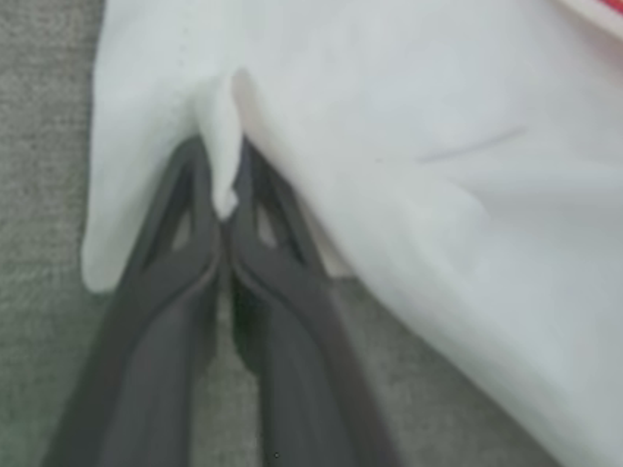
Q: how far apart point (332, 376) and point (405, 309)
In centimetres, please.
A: 3.5 centimetres
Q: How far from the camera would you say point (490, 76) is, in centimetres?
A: 11.9 centimetres
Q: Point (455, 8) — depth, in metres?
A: 0.116 metres
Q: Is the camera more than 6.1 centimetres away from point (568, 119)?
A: yes
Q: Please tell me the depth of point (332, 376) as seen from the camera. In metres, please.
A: 0.071 metres
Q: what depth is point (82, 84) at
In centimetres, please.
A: 9.1 centimetres
